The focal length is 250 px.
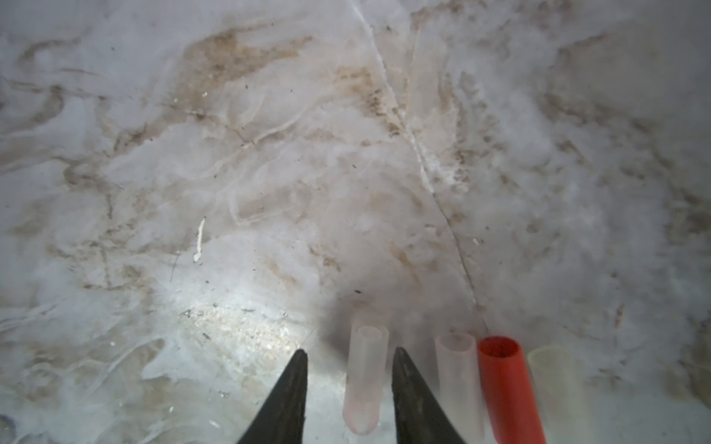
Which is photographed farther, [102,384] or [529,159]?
[102,384]

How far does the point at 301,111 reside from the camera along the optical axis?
0.345 feet

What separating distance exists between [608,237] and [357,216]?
0.325ft

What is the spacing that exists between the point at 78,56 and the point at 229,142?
7.9 cm

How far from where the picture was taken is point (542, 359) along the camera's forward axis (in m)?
0.10

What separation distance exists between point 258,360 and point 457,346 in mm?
86

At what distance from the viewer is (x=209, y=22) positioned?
0.11 metres

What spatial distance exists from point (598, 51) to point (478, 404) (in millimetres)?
137

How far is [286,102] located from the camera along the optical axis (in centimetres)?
10.5

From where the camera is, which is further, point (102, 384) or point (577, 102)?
point (102, 384)

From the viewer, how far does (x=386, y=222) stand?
0.10 m

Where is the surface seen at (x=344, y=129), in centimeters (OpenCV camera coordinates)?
(-0.2, -3.6, 10.4)

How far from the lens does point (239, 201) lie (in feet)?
0.36

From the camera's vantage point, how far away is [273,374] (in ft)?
0.37

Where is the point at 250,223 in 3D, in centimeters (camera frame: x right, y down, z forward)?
(-4.4, 0.1, 10.9)

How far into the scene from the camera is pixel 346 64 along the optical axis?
0.337 ft

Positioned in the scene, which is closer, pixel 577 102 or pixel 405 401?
pixel 405 401

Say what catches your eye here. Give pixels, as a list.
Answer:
- likely slick clear cap (364, 384)
